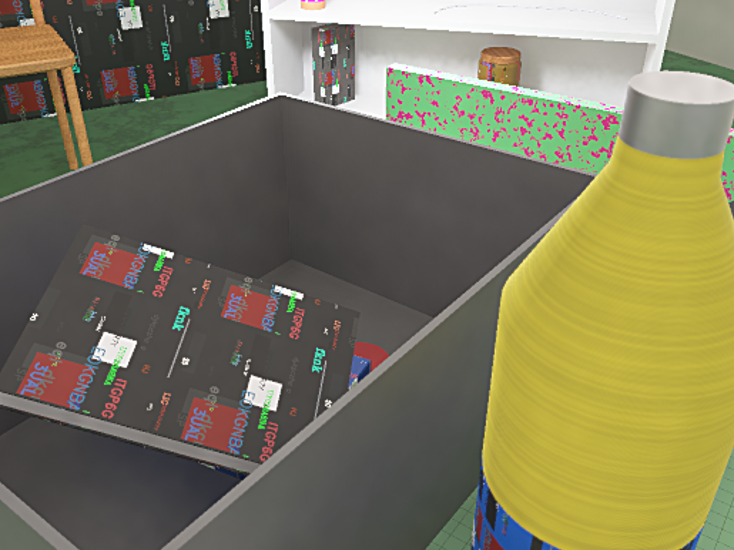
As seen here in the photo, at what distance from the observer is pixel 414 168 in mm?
593

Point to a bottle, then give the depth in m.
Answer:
[617,382], 0.221 m

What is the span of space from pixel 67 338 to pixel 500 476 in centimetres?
24.3

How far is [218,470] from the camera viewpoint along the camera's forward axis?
0.496 metres

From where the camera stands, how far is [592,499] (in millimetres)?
246

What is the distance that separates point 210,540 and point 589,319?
0.497ft

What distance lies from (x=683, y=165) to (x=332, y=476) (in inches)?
7.53

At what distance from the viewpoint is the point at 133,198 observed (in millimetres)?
555

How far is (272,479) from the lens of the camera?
280 mm

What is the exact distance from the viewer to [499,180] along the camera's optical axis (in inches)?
21.58

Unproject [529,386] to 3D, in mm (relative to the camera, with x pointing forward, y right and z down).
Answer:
(244, 54, 37)

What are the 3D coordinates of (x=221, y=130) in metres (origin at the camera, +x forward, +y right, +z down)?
(0.605, -0.119, -0.118)

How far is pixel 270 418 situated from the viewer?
40.1 centimetres

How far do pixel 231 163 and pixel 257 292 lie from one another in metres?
0.208

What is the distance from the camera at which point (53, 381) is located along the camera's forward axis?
0.373 metres

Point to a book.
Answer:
(177, 355)

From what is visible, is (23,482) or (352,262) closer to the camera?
(23,482)
